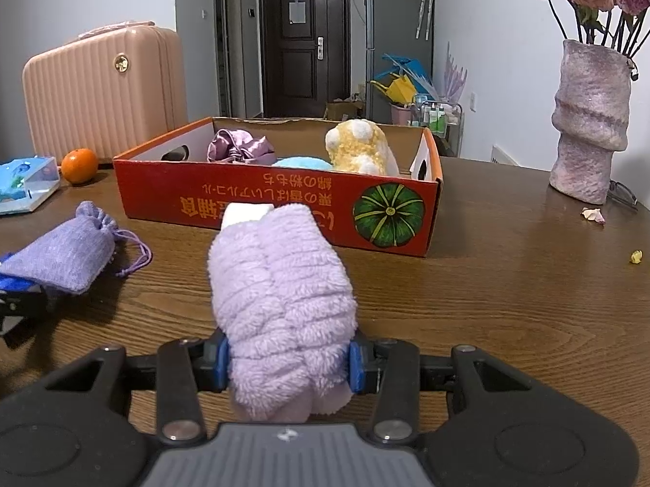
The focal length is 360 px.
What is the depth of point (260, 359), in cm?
10.3
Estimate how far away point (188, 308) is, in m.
0.247
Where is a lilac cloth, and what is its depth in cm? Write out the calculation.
Location: (283, 302)
Edges: (221, 328), (355, 300)
Span in pixels = sqrt((355 - 221)^2 + (328 - 300)^2) = 137 px
Actual span ≈ 4.5 cm
Depth = focal length * actual span / span in pixels = 360 * 4.5 / 137 = 11.8 cm
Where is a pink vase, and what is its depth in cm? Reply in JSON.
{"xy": [584, 157], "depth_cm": 38.5}
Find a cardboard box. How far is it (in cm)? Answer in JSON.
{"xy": [388, 214], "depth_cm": 28.4}
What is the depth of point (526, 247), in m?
0.304
